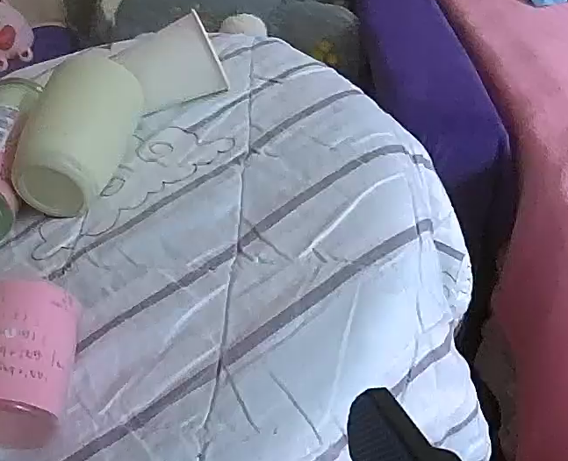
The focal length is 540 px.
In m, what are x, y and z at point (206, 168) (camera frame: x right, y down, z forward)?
(-0.052, -0.042, 0.366)

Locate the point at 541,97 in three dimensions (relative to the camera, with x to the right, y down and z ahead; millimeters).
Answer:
(341, -168, 632)

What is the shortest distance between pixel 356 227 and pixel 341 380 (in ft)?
0.306

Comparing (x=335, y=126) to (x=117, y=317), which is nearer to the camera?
(x=117, y=317)

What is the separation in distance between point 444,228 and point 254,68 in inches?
8.35

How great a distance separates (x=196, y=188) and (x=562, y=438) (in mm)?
402

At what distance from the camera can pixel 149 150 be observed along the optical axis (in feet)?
1.288

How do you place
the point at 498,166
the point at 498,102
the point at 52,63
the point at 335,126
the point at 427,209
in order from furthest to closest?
1. the point at 498,102
2. the point at 498,166
3. the point at 52,63
4. the point at 335,126
5. the point at 427,209

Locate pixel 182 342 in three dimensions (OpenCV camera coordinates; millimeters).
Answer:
(-50, 56, 262)

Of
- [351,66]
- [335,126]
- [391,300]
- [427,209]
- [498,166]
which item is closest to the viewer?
[391,300]

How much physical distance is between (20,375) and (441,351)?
0.721ft

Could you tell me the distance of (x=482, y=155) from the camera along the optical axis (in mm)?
611

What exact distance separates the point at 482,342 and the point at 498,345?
0.156ft

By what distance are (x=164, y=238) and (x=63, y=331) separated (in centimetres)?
9.9

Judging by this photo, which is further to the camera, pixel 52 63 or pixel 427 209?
pixel 52 63

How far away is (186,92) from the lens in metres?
0.409

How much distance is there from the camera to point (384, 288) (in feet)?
0.916

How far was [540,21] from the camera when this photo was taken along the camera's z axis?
0.767m

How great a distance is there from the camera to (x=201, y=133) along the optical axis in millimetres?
397

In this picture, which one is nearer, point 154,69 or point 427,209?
point 427,209

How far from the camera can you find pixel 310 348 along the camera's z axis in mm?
253

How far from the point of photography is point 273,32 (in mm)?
938

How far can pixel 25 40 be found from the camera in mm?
967
